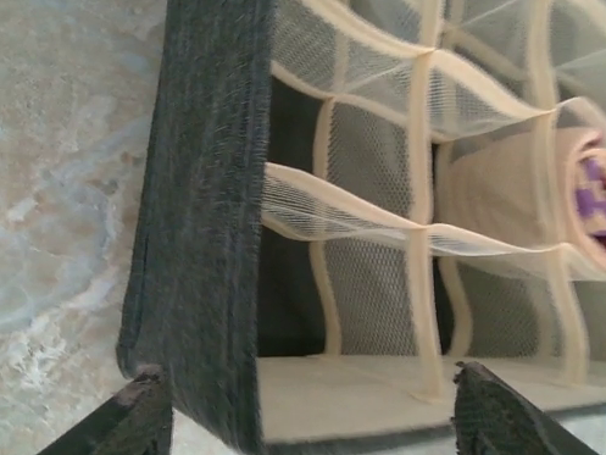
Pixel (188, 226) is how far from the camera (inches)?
5.3 in
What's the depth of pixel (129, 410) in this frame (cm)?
7.4 cm
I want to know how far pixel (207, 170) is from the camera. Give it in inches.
4.9 in
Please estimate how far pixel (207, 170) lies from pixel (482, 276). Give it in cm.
19.6 cm
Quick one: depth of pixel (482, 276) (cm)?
26.9 cm
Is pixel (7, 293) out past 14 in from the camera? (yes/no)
no
